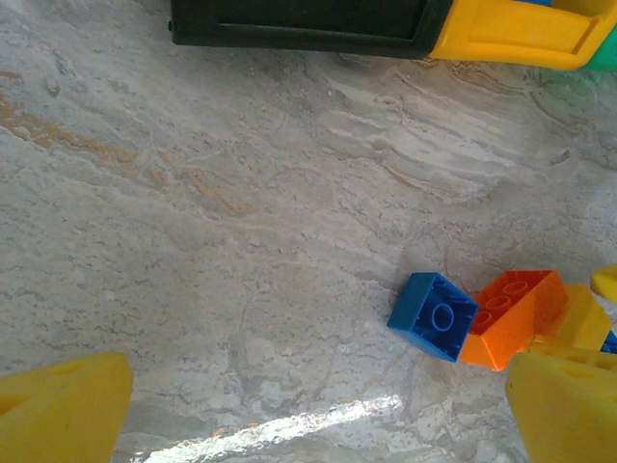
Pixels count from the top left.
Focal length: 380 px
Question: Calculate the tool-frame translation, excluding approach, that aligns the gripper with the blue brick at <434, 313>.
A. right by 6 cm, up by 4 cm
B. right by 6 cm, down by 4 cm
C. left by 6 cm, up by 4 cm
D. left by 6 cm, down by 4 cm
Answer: B

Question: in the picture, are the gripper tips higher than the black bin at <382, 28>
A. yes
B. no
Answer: B

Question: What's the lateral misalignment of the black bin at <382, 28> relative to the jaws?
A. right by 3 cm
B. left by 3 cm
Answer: A

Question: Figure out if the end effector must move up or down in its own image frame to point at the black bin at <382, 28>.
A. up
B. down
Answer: A

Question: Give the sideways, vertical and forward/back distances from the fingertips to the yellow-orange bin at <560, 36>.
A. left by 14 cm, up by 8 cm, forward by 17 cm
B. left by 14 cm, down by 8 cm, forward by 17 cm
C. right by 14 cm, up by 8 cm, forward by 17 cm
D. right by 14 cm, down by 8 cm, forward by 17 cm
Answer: C

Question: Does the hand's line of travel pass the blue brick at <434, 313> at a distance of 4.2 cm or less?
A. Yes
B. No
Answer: B

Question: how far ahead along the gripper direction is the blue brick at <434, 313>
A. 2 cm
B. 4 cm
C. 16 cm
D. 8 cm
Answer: D

